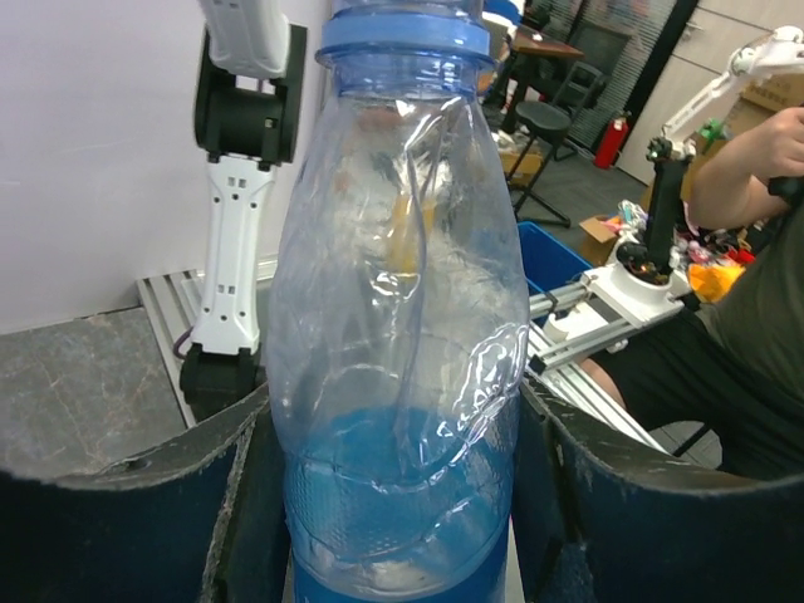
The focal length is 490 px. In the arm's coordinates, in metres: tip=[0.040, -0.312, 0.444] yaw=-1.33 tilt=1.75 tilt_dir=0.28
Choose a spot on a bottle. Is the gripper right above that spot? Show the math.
Bottle: pixel (402, 314)
Where the gripper would land: below the image
Offset right in the image ≈ -0.010 m
Offset up in the image ≈ -0.039 m, after correcting for the viewing angle (in raw pixels, the point is above the landing spot)
Image right, in the arm's axes = (cos(yaw), sin(yaw)) = (cos(-1.33), sin(-1.33)) = (0.238, -0.971)
Image up, in the arm's axes = (-sin(yaw), cos(yaw)) = (0.971, 0.238)
Move = offset right × image right + offset up × image up = -0.010 × (0.238, -0.971) + (-0.039) × (0.971, 0.238) = (-0.040, 0.000) m
Target = tip + move = (0.040, -0.312) + (-0.040, 0.000) = (0.000, -0.312) m
Distance to move = √((-0.040)² + 0.000²) = 0.040 m
Lined up (within 0.02 m)? 0.040 ≥ 0.02, so no
